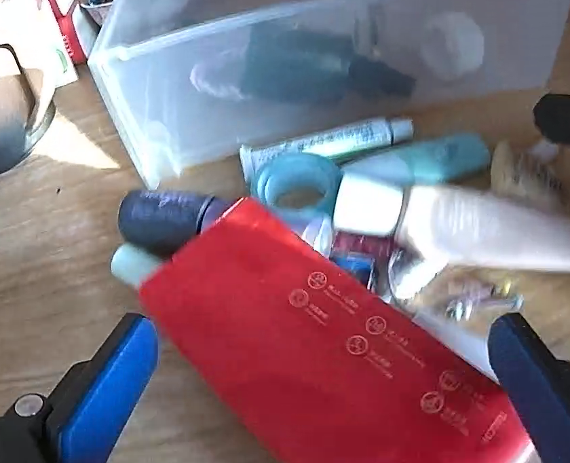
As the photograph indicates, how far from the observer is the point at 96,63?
0.484 ft

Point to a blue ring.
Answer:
(292, 182)

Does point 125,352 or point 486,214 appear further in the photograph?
point 486,214

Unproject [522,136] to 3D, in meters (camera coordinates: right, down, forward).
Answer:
(0.128, -0.050, 0.195)

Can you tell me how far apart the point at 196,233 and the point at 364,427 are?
0.297 ft

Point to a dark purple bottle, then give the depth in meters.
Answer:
(167, 217), 0.158 meters

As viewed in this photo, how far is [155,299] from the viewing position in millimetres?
134

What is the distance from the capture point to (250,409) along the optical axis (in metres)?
0.108

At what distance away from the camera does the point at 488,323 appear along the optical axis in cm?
13.8

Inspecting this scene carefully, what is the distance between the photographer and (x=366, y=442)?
0.318ft

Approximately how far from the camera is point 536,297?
5.51 inches

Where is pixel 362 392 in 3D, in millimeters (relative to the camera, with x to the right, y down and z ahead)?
(20, 44, 105)

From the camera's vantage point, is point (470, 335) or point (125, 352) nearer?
point (125, 352)

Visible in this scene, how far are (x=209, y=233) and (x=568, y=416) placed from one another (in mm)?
121

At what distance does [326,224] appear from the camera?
0.482ft

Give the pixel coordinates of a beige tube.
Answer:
(494, 230)

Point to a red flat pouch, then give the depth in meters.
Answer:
(324,373), 0.110 meters

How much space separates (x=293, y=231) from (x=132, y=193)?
0.248 ft

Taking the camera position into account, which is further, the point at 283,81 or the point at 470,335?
the point at 283,81

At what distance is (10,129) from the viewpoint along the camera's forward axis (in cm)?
22.3
